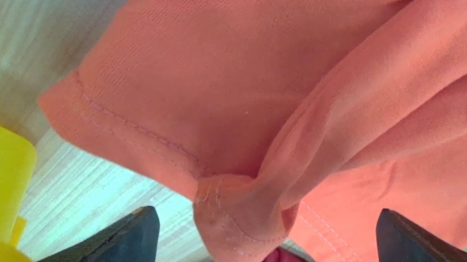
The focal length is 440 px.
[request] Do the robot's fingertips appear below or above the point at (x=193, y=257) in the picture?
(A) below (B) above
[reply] (B)
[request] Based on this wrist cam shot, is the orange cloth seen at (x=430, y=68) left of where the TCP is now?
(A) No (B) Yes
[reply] (A)
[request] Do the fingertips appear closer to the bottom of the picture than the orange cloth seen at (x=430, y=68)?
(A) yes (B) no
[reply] (A)
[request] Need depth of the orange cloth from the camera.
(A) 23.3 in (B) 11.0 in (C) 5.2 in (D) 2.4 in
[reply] (C)
